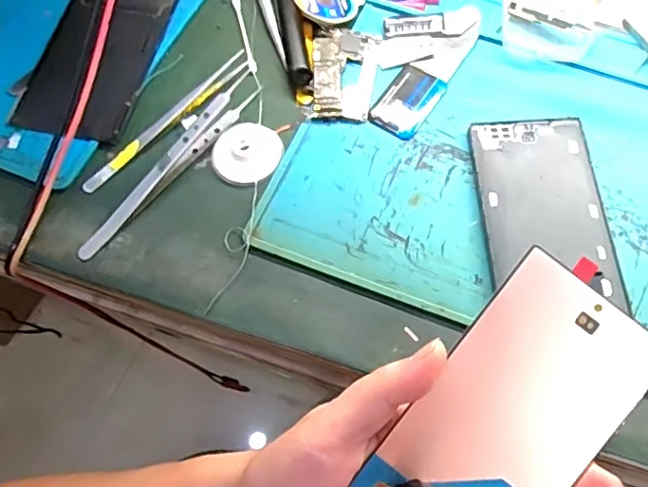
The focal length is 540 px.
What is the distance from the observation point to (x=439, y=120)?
35.6 centimetres

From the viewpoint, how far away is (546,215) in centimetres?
31.4

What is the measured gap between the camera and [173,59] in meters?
0.398

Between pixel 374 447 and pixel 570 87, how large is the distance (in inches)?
10.84

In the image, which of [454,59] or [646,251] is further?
[454,59]

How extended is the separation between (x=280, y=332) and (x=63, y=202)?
0.532ft

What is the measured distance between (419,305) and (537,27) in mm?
227

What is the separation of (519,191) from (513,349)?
13.6 centimetres

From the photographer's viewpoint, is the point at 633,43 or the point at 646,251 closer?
the point at 646,251

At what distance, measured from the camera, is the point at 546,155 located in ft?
1.081

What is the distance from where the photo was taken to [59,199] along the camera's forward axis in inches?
14.21

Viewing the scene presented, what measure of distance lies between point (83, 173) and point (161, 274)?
89 millimetres

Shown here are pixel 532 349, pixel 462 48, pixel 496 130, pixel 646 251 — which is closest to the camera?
pixel 532 349

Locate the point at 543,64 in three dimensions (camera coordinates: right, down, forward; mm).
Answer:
(156, -128, 361)

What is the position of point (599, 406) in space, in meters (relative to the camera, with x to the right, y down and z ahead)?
(0.115, 0.068, 0.209)

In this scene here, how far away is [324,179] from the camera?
0.348 metres

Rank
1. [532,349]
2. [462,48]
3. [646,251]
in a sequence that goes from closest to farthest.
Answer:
[532,349] < [646,251] < [462,48]

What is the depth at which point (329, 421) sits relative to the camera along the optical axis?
22.4 centimetres

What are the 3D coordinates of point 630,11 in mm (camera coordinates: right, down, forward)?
(230, -174, 370)

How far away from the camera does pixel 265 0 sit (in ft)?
1.331

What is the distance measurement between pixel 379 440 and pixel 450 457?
31mm

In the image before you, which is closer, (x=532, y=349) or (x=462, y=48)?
(x=532, y=349)

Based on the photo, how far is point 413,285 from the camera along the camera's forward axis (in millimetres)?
316
